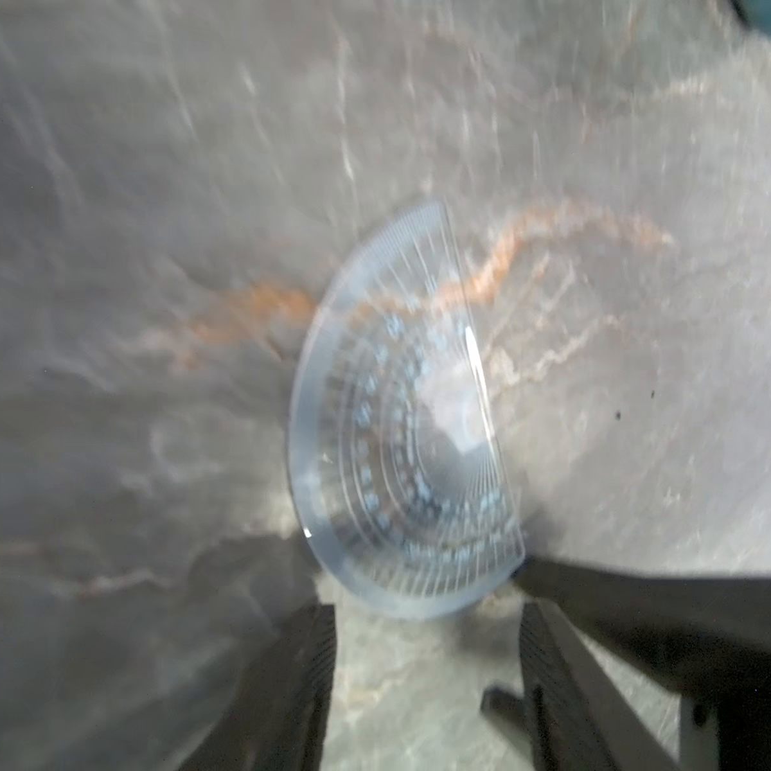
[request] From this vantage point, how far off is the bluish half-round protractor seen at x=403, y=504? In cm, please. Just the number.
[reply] 10.7
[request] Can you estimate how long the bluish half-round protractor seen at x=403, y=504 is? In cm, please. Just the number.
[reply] 9.1
